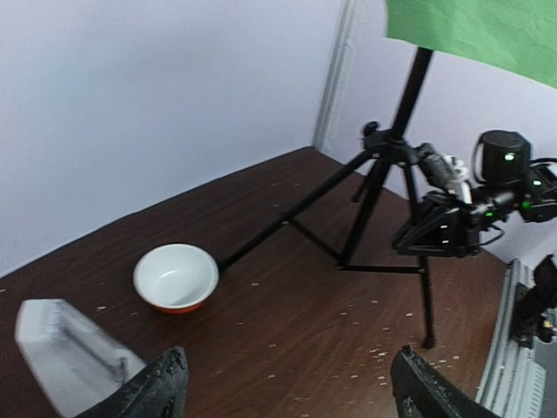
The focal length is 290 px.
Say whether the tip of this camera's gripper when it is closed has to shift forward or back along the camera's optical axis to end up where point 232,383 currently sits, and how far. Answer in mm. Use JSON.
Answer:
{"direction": "forward", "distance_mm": 238}

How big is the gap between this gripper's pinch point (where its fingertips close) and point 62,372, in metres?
0.20

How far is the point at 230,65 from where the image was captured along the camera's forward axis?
0.56 meters

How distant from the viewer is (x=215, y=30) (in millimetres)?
478

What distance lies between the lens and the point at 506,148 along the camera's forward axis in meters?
0.28

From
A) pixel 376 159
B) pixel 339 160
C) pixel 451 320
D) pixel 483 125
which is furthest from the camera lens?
pixel 339 160

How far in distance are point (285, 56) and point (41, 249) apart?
2.265 ft

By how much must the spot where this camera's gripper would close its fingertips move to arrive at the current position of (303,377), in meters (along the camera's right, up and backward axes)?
(0.021, -0.163, -0.261)

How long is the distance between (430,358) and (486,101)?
2.002 feet

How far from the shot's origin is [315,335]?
0.41 meters

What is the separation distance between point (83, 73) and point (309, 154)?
664mm

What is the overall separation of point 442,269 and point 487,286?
5.11 inches

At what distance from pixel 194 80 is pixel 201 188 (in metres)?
0.25

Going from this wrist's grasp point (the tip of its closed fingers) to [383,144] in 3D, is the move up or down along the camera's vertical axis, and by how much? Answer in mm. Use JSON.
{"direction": "up", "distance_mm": 133}

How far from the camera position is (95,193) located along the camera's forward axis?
1.522ft

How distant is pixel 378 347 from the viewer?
15.99 inches

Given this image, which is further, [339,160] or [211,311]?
[339,160]

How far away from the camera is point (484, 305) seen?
50.1cm

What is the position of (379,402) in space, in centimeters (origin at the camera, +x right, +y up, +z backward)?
(12.7, -25.4, -33.4)

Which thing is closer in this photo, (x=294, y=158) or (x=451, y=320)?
(x=451, y=320)

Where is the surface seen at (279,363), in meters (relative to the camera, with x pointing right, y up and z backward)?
(-0.010, -0.199, -0.366)

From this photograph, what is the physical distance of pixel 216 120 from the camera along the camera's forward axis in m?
0.61

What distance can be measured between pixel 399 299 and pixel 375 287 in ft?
0.16

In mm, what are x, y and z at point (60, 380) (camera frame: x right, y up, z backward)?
(-187, -134, -166)

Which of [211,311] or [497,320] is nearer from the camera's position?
[211,311]

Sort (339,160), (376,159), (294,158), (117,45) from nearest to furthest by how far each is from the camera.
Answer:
(376,159), (117,45), (294,158), (339,160)

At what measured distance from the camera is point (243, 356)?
365 mm
